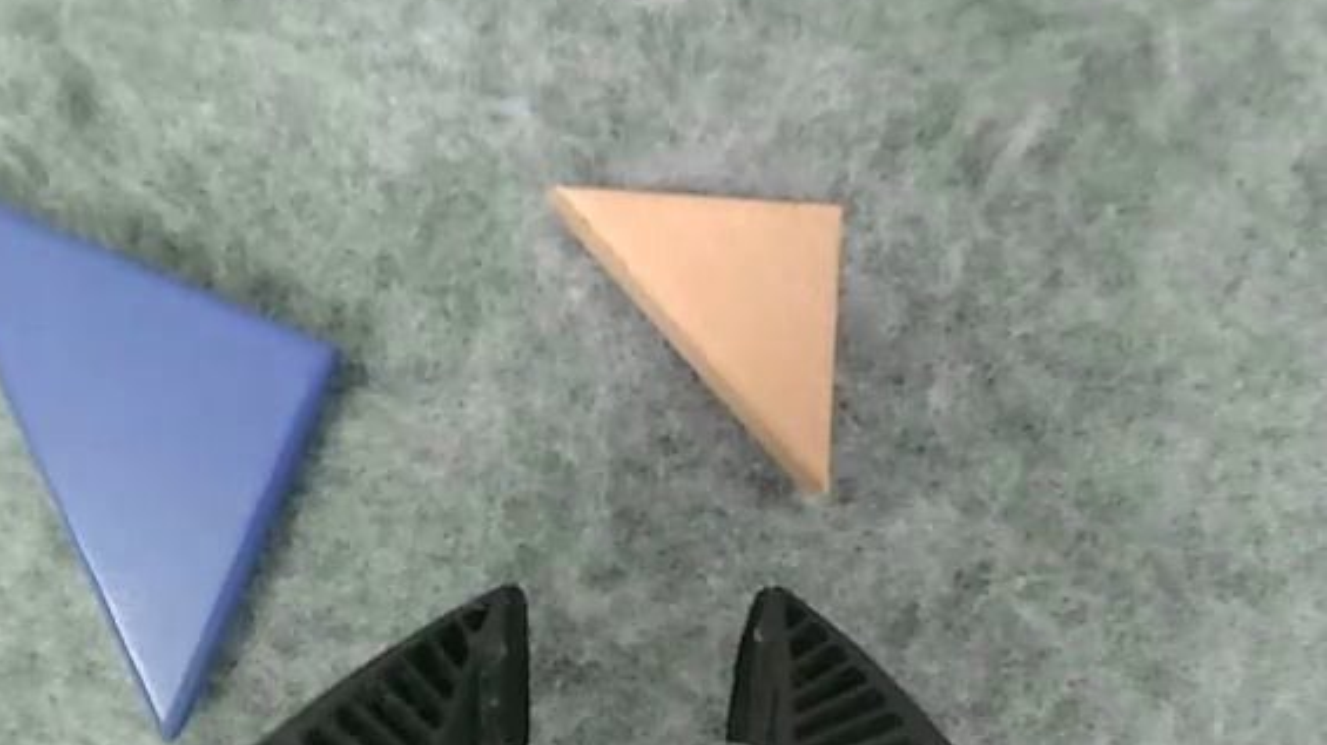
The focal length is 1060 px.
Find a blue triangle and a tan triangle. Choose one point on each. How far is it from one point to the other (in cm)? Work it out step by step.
Blue triangle: at (165, 405), depth ~ 11.5 cm
Tan triangle: at (733, 276), depth ~ 12.2 cm
Offset across the image ~ 6.4 cm
Depth offset = 12.2 - 11.5 = 0.7 cm
Total distance = sqrt(offset across the image**2 + depth offset**2) = sqrt(6.4**2 + 0.7**2) = 6.4 cm
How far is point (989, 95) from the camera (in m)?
0.134
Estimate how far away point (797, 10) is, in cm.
13.1
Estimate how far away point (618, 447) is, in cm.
13.0
